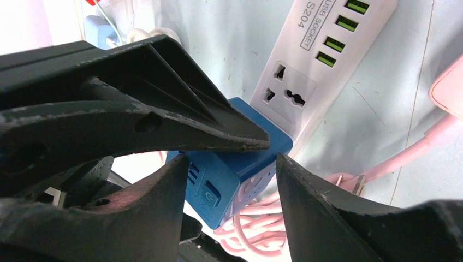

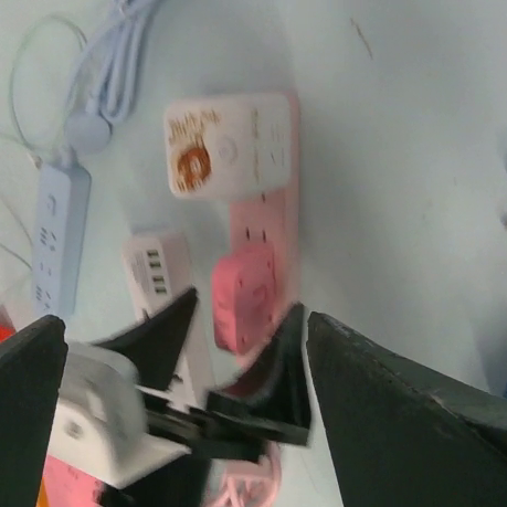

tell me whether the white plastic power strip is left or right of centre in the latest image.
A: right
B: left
B: left
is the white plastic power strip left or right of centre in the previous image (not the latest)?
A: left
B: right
B: right
